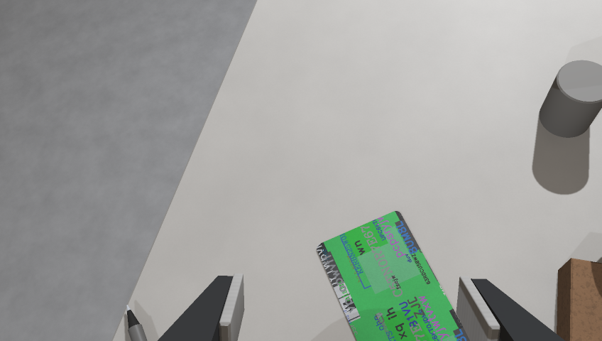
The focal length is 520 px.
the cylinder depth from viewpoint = 0.284 metres
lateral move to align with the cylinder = 0.134 metres to the right
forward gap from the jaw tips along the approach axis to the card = 0.153 metres
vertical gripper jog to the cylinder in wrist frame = 0.020 metres up
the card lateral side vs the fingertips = right
